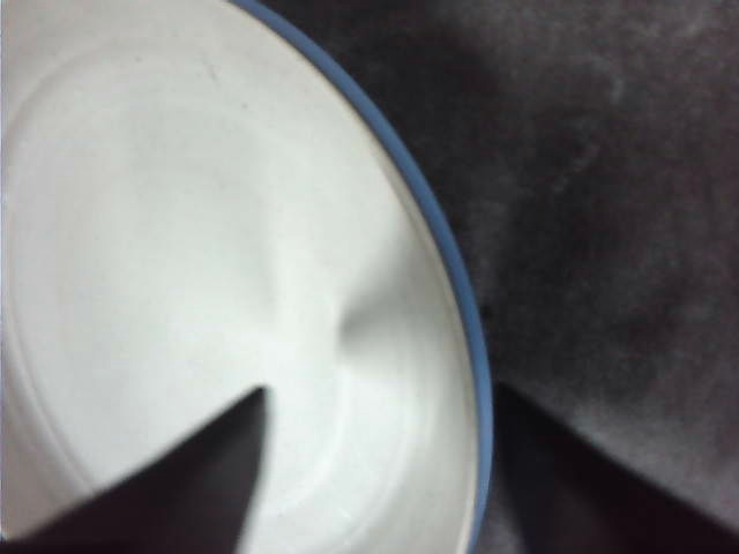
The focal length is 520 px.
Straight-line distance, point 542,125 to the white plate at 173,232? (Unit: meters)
Approximately 0.105 m
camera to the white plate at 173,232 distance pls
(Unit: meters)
Approximately 0.153 m
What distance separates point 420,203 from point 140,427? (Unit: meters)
Approximately 0.129 m
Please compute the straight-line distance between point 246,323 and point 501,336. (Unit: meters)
Approximately 0.074 m
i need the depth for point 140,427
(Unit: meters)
Approximately 0.179 m
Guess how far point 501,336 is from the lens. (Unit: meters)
Approximately 0.127 m
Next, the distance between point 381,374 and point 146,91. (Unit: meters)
Approximately 0.097 m
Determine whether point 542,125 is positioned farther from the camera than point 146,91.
No
